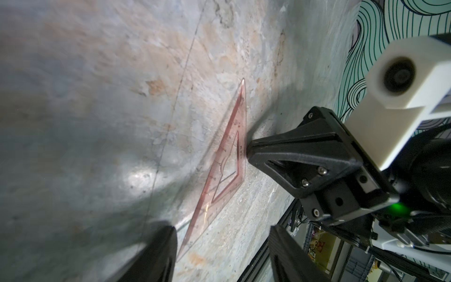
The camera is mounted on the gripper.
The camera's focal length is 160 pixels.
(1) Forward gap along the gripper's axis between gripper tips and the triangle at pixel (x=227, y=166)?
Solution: The triangle at pixel (x=227, y=166): 4.4 cm.
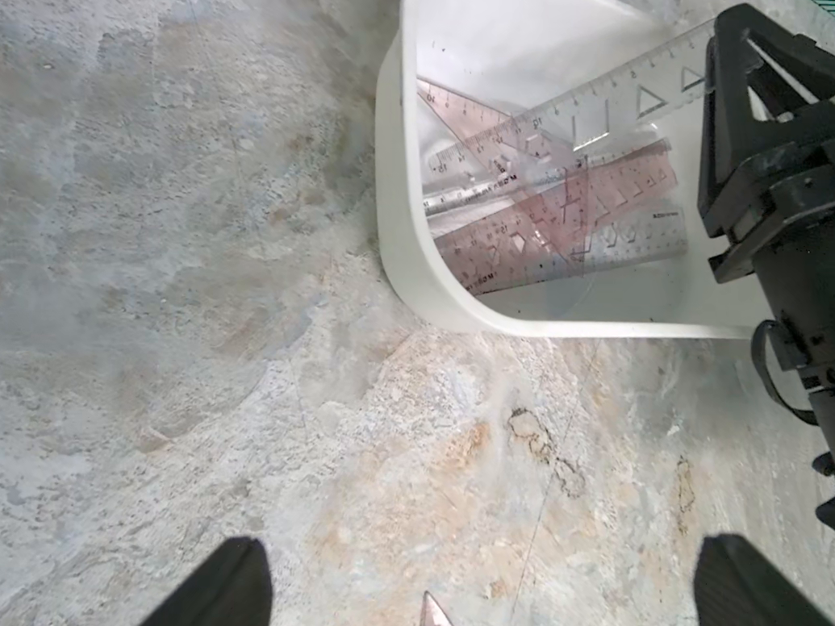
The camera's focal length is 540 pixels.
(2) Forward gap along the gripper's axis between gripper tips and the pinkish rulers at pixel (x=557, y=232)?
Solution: The pinkish rulers at pixel (x=557, y=232): 21.3 cm.
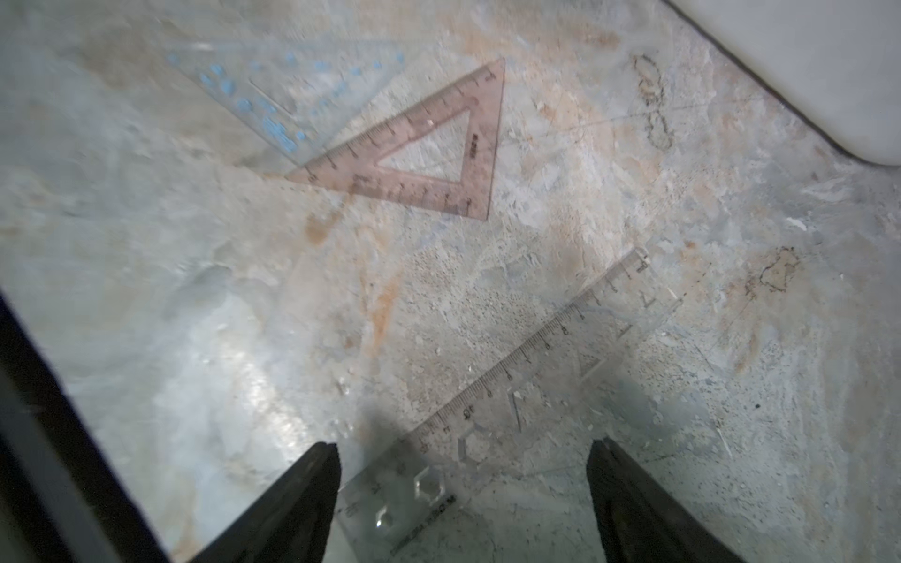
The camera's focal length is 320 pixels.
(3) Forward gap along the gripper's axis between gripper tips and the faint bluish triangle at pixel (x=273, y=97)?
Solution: The faint bluish triangle at pixel (x=273, y=97): 10.0 cm.
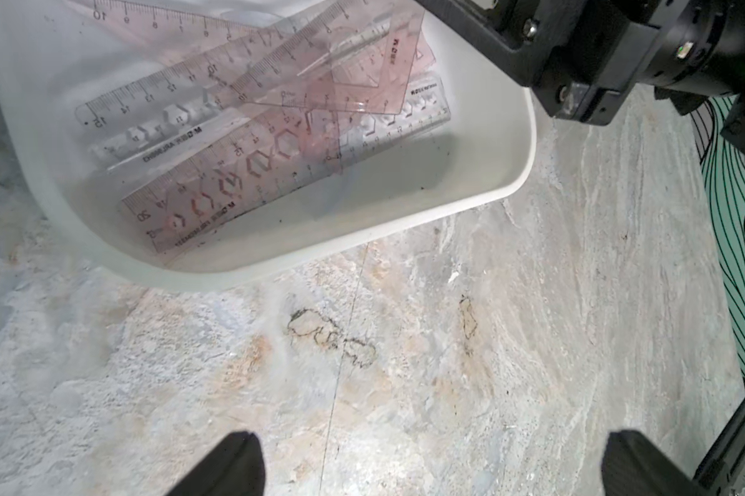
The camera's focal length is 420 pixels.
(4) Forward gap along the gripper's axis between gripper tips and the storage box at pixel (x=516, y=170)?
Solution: The storage box at pixel (x=516, y=170): 18.0 cm.
